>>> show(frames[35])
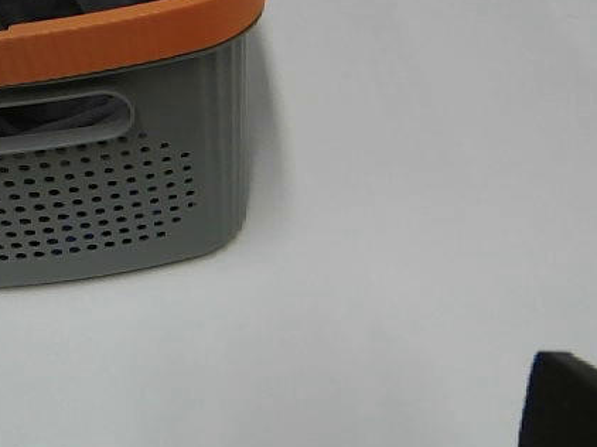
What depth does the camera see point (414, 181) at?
roughly 507mm

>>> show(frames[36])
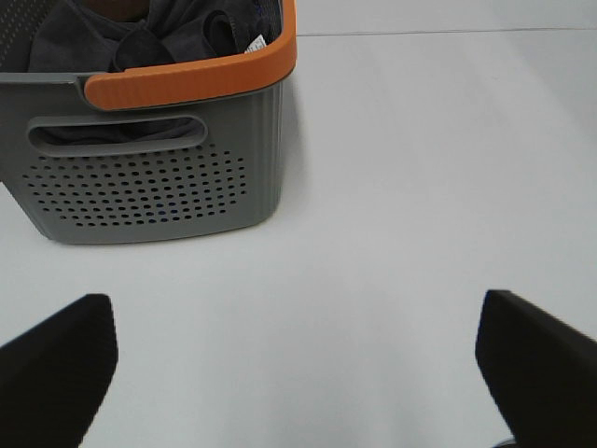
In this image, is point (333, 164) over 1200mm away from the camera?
nope

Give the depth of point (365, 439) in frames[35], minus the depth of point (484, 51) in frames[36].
-307mm

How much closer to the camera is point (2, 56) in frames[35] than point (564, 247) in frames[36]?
163mm

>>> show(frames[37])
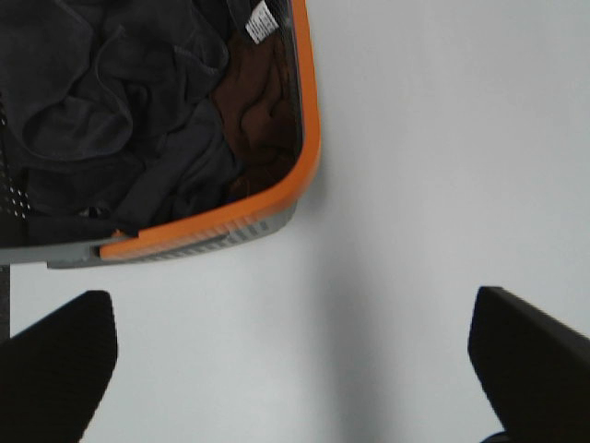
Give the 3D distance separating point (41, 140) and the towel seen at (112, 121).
roughly 60mm

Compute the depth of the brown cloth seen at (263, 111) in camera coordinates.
roughly 373mm

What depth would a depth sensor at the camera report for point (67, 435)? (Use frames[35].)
roughly 374mm

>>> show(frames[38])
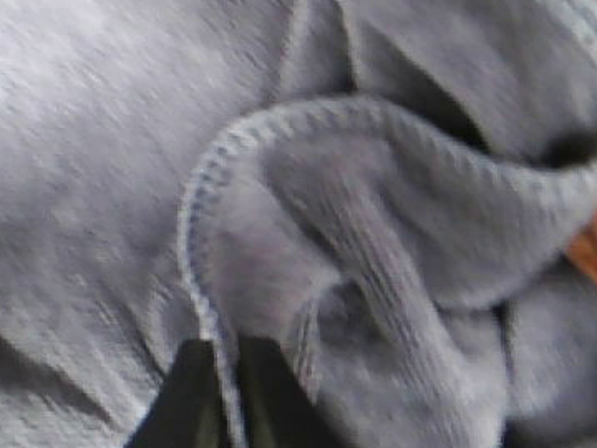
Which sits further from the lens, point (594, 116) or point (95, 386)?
point (95, 386)

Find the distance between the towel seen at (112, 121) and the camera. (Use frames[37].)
roughly 412mm

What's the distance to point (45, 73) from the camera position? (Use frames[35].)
roughly 297mm

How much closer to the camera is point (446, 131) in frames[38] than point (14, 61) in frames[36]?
318mm

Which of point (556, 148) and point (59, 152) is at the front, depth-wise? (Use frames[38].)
point (556, 148)

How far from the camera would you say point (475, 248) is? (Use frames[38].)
roughly 139mm

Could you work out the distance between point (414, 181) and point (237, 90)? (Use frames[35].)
roughly 185mm

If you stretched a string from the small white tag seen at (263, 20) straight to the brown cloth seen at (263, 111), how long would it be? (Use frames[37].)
roughly 91mm

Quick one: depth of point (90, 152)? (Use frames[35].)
roughly 350mm

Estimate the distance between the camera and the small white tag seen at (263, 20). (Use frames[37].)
roughly 404mm

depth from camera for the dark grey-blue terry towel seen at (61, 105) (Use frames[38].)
roughly 143mm

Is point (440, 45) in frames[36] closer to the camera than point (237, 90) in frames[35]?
nope

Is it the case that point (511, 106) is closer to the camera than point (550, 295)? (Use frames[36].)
nope

